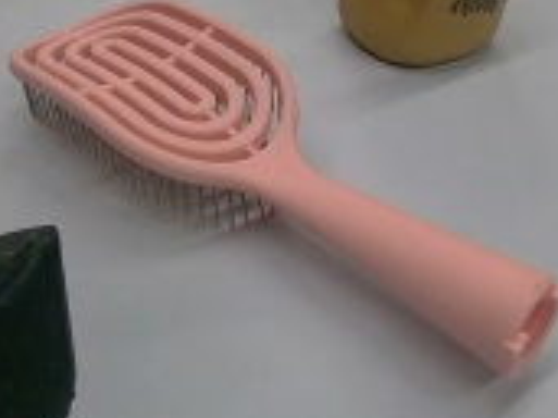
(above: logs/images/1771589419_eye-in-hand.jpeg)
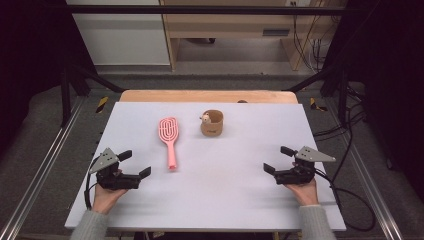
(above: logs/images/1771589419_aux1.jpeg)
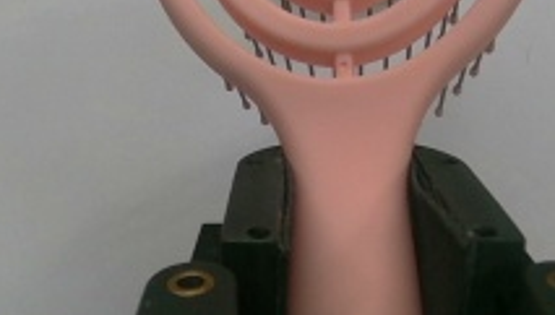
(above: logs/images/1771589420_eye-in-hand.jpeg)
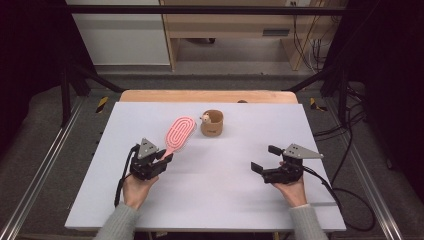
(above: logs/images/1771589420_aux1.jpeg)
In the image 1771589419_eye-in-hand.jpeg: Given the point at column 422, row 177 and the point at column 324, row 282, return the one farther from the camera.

The point at column 422, row 177.

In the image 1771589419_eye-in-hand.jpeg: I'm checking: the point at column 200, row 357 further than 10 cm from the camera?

Yes.

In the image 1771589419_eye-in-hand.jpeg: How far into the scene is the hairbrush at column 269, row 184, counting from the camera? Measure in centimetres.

23.1 cm.

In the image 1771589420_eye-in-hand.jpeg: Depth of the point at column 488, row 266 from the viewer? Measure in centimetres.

6.4 cm.

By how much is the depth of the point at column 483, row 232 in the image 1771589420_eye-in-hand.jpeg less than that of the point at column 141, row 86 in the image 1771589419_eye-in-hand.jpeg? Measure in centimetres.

19.2 cm.

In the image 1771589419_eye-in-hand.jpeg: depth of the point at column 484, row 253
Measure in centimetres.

19.8 cm.

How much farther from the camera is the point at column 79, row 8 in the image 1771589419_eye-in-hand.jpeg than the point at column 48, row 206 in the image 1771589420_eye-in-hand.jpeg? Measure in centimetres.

15.8 cm.

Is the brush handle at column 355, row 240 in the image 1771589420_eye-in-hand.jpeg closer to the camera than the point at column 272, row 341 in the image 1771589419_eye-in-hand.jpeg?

Yes.

